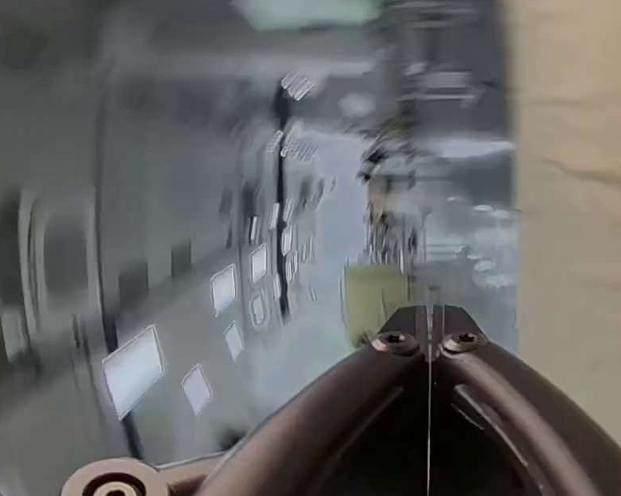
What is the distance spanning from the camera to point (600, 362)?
27.01 inches

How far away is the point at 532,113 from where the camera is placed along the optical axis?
0.898m

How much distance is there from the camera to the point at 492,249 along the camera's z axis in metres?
3.302

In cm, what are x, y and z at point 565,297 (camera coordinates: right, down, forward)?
(49.2, 12.4, 81.8)

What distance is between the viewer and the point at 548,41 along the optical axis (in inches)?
29.38

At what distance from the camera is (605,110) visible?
22.37 inches

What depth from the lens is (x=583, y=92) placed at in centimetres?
63.3

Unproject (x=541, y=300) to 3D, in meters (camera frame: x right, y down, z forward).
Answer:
(0.515, 0.145, 0.965)

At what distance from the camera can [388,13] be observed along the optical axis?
3.261 metres

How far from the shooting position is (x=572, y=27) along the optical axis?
2.089ft

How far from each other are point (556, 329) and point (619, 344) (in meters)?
0.278

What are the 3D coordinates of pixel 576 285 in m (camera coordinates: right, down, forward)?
(0.482, 0.095, 0.758)

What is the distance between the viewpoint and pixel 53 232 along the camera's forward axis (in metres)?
3.391
